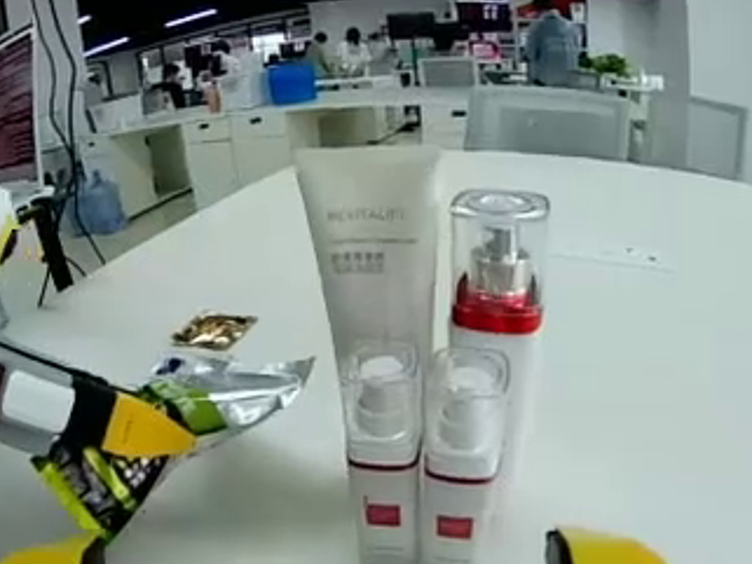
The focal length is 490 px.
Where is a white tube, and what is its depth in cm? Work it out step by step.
Position in the image: (368, 195)
Opposite edges: (317, 256), (434, 256)
Apparent span = 434 - 317 = 117 px
True span ≈ 4.8 cm
Distance = focal length × true span / apparent span = 490 × 4.8 / 117 = 20.1 cm
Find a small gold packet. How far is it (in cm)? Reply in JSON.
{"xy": [207, 333], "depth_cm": 45.4}
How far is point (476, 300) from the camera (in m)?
0.186
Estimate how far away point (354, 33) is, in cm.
477.4
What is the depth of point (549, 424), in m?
0.293
